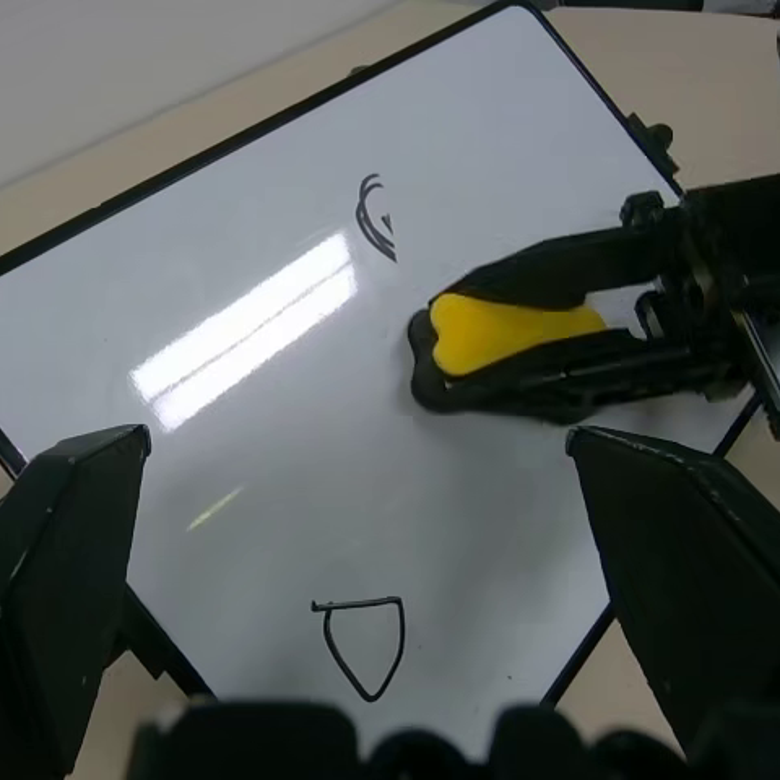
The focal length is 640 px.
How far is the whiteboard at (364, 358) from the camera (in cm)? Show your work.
Physical size: about 19.1 cm
Edges: (207, 156), (581, 637)
Size in the image = sqrt((581 - 207)^2 + (637 - 156)^2) = 609 px
Depth = focal length * physical size / size in the image = 640 * 19.1 / 609 = 20.1 cm
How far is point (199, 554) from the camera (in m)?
0.168
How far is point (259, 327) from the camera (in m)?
0.191
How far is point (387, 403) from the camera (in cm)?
19.9
